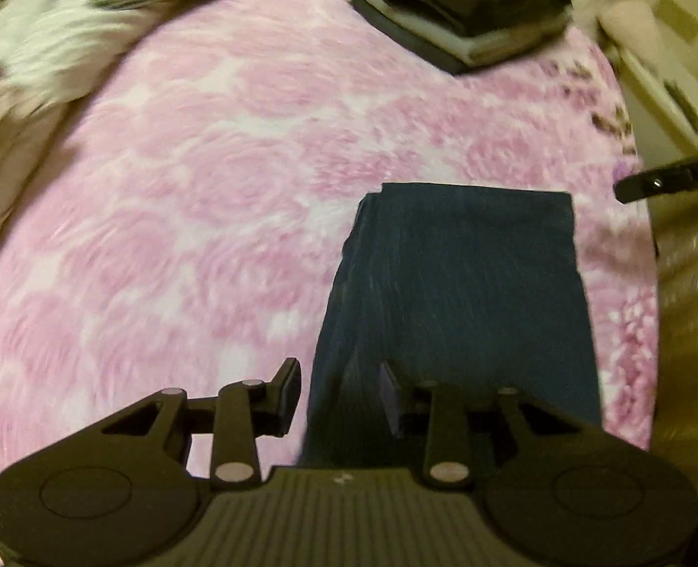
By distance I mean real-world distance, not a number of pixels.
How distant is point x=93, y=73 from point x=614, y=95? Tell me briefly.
87.9 centimetres or so.
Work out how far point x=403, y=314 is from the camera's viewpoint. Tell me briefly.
About 28.5 centimetres from the camera.
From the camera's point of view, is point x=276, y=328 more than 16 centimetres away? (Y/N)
Y
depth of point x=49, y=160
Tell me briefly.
About 36.2 centimetres from the camera.
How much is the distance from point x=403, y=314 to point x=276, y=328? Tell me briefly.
~10.5 centimetres
